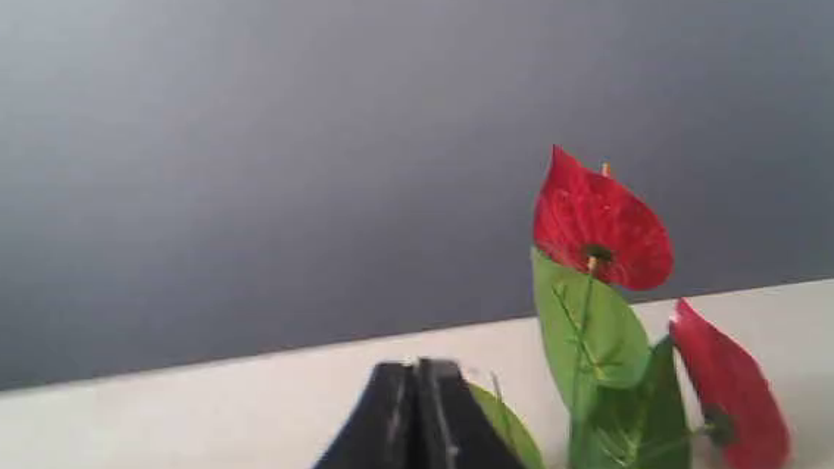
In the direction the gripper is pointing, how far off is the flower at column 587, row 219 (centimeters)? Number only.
35.0
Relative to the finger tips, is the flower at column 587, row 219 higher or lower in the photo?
higher
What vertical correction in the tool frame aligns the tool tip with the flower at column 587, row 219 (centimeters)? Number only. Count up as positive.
-9.6
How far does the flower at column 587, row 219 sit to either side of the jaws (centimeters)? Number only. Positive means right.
11.6
